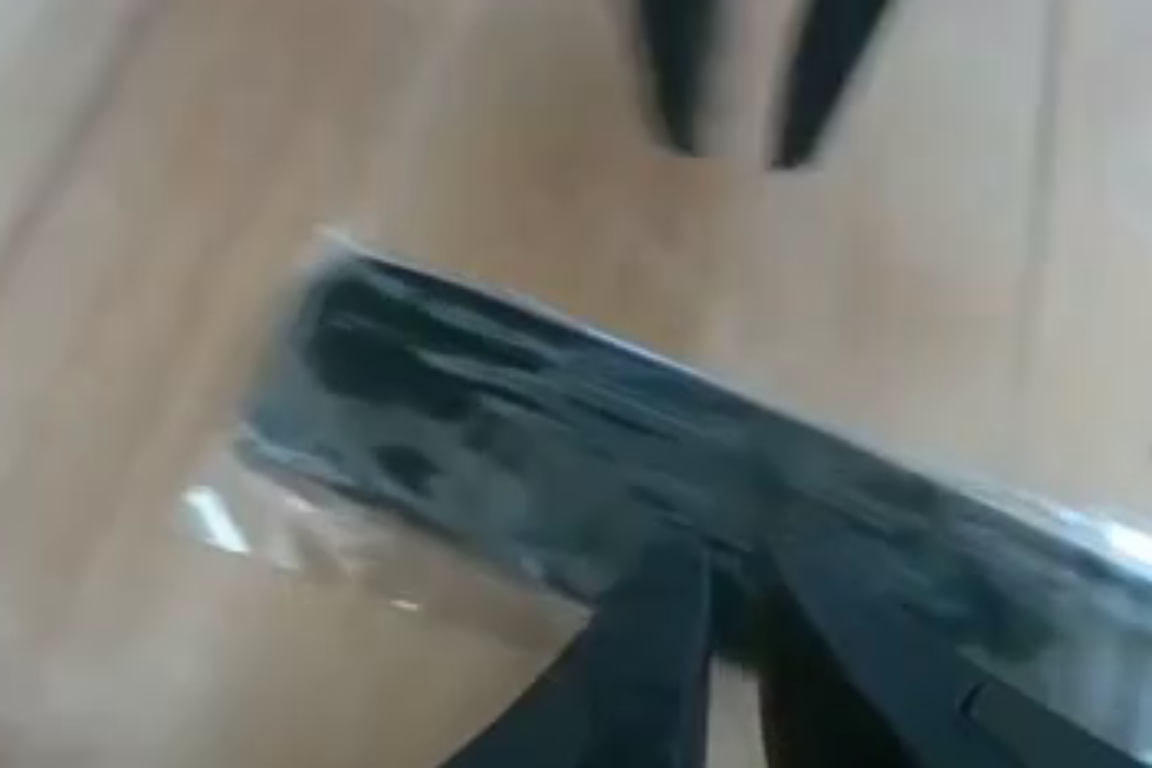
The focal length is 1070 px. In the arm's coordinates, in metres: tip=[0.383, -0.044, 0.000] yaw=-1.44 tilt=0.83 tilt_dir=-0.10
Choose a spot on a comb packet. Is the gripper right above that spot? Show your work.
Comb packet: at (572, 530)
Spot straight below the gripper: (711, 605)
Error right in the image ≈ -0.016 m
Error up in the image ≈ 0.006 m
Image right, in the arm's axes = (cos(yaw), sin(yaw)) = (cos(-1.44), sin(-1.44)) = (0.130, -0.991)
Image up, in the arm's axes = (-sin(yaw), cos(yaw)) = (0.991, 0.130)
Move = error right × image right + error up × image up = -0.016 × (0.130, -0.991) + 0.006 × (0.991, 0.130) = (0.004, 0.017) m
Goal = tip + move = (0.383, -0.044) + (0.004, 0.017) = (0.387, -0.027) m
Distance to move = √(0.004² + 0.017²) = 0.017 m
Lined up (within 0.02 m)? 0.017 < 0.02, so yes
